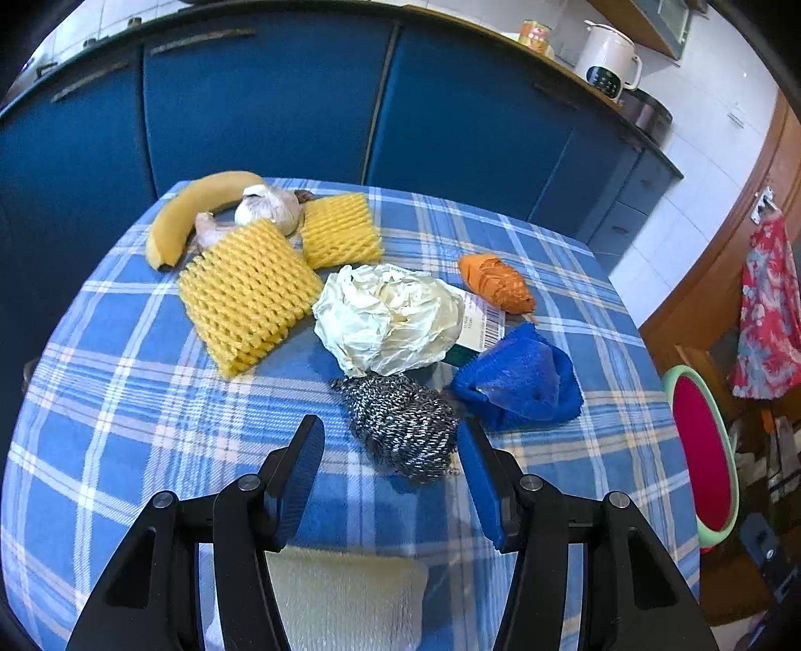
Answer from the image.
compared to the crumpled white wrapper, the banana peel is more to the left in this shot.
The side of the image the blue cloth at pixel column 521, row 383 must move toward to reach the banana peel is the left.
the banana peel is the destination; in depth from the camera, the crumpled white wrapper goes farther
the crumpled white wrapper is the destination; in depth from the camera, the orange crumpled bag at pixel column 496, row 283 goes closer
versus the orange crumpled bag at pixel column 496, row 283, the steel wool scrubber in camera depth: closer
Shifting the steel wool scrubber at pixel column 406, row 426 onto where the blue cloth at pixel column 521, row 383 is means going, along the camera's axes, 6.0 cm to the right, 1.3 cm up and 2.5 cm forward.
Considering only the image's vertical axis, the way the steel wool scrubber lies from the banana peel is down.
